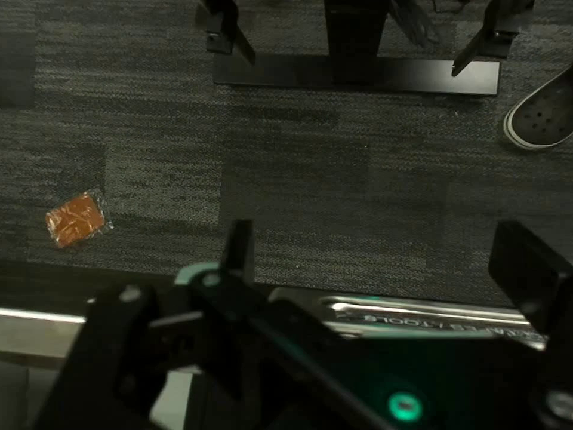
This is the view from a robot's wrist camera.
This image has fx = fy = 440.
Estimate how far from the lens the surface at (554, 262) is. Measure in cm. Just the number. 12.6
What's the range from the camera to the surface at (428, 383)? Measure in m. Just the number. 0.079
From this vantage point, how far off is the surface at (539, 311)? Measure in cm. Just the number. 12.9
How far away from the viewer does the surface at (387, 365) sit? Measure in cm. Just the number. 7.9
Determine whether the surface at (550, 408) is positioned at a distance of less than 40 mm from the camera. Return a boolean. false
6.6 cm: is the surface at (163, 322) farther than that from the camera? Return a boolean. true
